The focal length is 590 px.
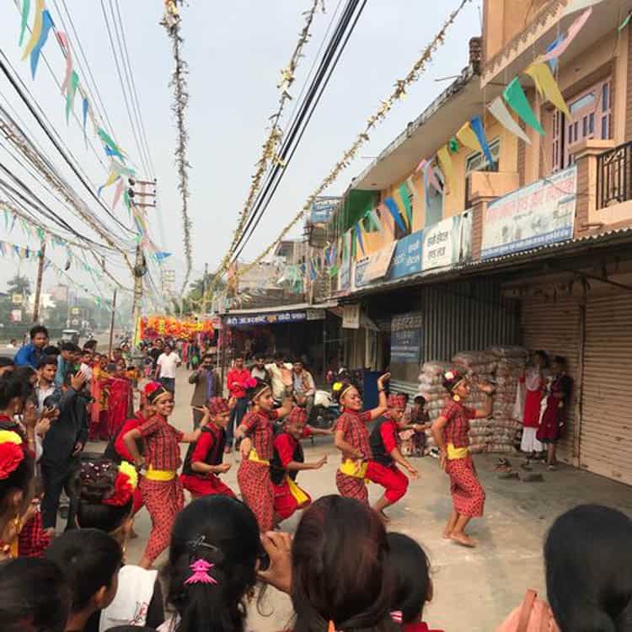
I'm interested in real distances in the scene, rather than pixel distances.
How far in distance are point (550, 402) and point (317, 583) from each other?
7.95 m

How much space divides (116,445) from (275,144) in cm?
588

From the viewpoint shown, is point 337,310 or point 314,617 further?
point 337,310

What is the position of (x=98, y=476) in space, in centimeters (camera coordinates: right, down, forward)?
(-105, 77, 285)

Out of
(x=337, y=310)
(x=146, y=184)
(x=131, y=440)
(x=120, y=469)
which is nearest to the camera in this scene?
(x=120, y=469)

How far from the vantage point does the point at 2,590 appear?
1.49m

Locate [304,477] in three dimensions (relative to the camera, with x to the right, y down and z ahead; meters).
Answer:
(-0.17, 2.34, 8.60)

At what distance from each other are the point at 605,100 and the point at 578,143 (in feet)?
5.49

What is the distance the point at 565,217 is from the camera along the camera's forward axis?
7.38 meters

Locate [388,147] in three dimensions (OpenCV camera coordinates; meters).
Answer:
(1.70, -3.92, 13.82)

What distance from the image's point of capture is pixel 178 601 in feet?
5.72

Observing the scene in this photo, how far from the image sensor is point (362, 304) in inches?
532

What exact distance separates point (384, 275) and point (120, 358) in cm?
588

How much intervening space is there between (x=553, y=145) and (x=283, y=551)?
9308 millimetres

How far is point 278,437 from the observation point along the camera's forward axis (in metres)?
5.56

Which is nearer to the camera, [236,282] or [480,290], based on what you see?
[480,290]

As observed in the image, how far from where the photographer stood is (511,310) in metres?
10.6

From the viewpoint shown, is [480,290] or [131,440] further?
[480,290]

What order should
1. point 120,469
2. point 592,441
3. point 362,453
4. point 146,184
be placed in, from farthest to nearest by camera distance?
point 146,184
point 592,441
point 362,453
point 120,469

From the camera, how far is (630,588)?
1517mm

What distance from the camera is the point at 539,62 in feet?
18.8

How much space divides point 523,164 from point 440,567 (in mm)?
7304

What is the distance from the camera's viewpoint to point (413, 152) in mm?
13828
